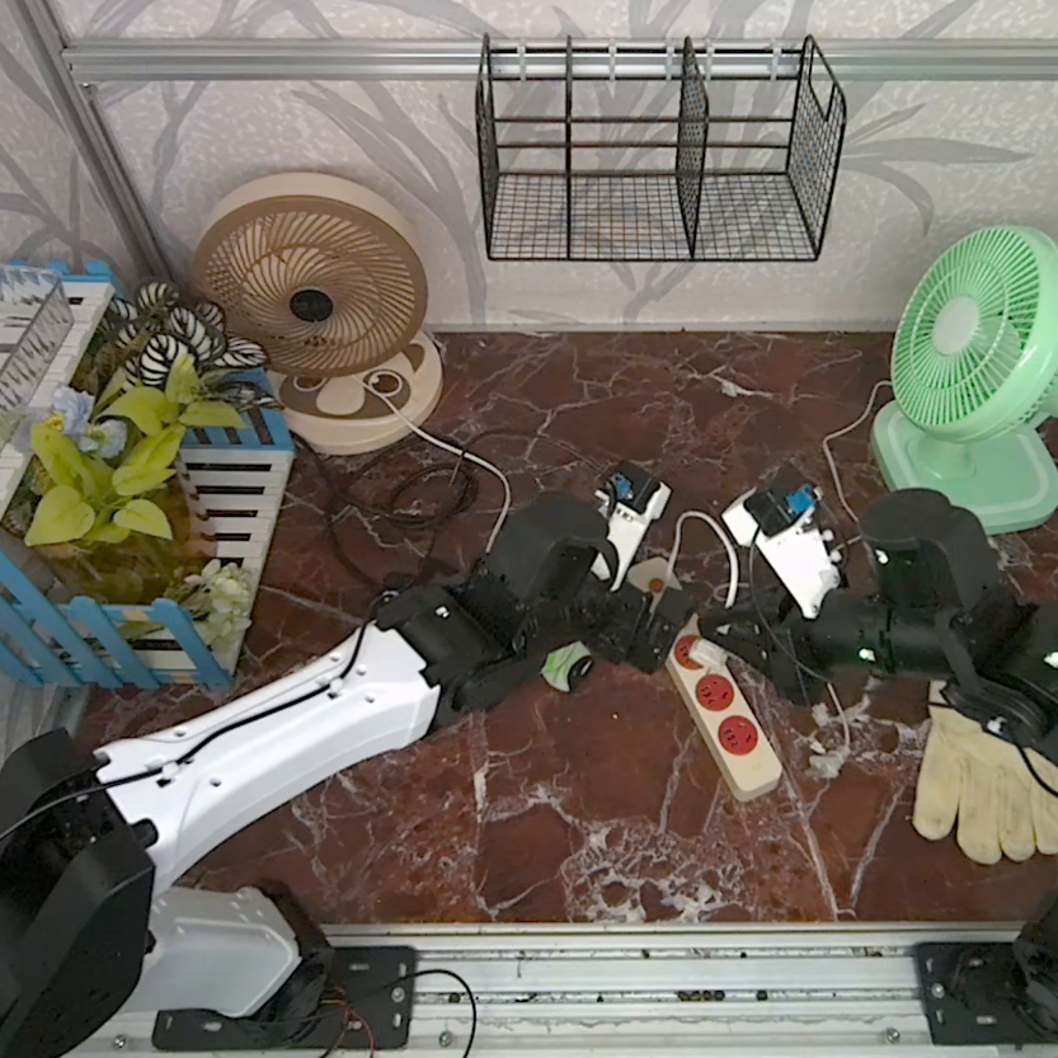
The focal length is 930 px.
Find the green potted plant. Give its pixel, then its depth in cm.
(99, 462), 81.7 cm
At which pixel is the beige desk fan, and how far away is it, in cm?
(319, 277), 93.6 cm
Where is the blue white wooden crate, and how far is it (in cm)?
(70, 509), 74.6 cm
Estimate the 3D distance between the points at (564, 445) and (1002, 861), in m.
0.608
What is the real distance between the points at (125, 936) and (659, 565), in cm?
63.5
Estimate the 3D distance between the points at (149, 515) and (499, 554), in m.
0.330
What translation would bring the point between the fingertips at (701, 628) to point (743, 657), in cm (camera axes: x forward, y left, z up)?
-3.0, -2.7, -1.4
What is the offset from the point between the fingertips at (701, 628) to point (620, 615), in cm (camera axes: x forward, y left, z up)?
-0.2, 6.2, 1.0
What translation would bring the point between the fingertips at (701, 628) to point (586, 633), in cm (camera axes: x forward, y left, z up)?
-1.8, 8.8, 0.0
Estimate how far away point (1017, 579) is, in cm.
100.6
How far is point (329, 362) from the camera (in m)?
1.031
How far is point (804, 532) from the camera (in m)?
0.636
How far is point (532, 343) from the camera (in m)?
1.230
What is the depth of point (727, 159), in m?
1.080
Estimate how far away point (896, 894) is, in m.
0.802
